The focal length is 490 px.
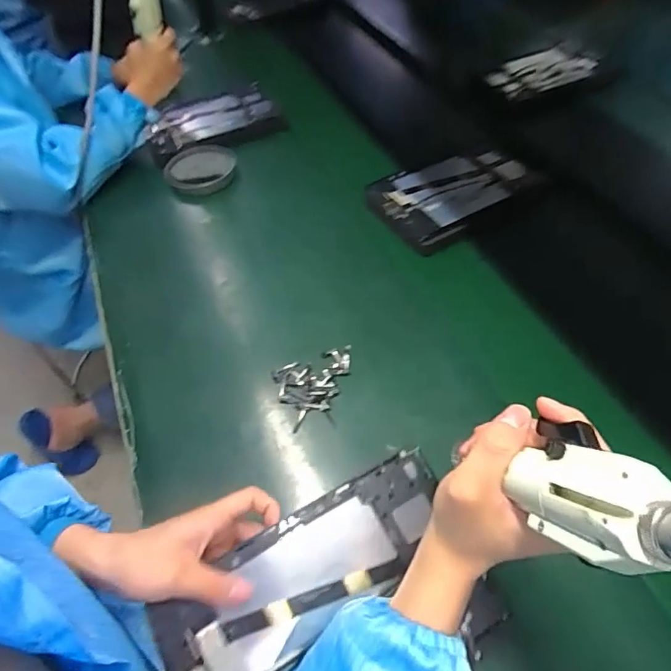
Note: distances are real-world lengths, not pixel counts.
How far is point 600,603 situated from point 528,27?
1.411m

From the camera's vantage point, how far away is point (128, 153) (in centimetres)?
81.8

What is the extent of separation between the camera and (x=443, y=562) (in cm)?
29.1

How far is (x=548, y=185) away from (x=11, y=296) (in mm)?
955

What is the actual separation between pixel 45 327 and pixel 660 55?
5.174 feet

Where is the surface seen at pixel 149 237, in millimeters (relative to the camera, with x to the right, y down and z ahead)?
(-305, -161, 797)

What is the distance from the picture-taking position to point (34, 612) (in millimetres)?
254

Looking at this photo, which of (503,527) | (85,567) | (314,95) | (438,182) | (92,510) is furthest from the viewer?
(314,95)

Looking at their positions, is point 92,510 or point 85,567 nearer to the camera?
point 85,567

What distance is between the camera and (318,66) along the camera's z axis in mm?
1298

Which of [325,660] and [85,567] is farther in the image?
[85,567]

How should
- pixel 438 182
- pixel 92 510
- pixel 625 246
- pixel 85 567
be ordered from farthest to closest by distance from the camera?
pixel 438 182 → pixel 625 246 → pixel 92 510 → pixel 85 567

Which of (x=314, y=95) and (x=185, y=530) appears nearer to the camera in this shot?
(x=185, y=530)

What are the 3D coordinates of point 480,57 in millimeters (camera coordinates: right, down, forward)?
(414, -794, 1387)

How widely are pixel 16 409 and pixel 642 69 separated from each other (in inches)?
70.92

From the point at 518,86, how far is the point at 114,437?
4.090 feet

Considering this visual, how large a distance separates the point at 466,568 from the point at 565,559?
0.207 m

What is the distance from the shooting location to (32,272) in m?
0.881

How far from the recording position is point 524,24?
1.291 metres

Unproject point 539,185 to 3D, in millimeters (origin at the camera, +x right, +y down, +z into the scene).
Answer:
(302, -221, 718)

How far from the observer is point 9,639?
247mm

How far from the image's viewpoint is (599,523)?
18.1cm

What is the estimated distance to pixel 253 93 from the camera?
925 millimetres
